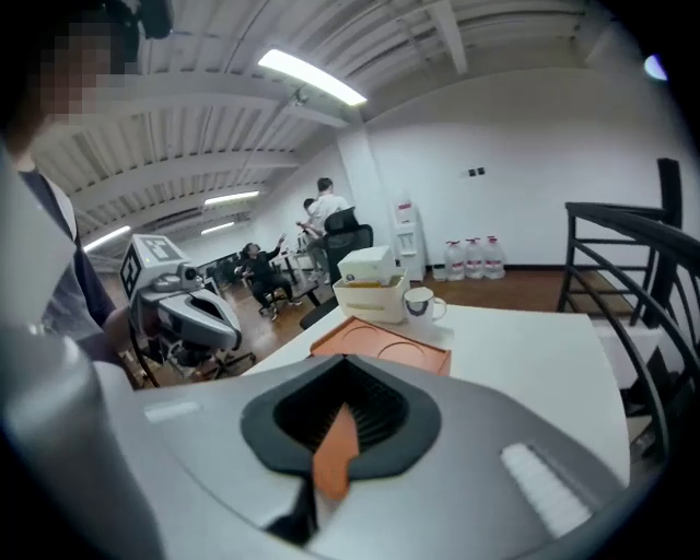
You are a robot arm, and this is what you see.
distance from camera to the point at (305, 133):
96.8 inches
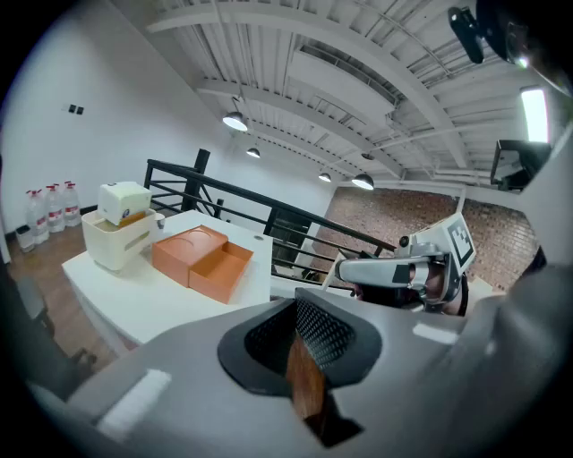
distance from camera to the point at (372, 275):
5.1 inches
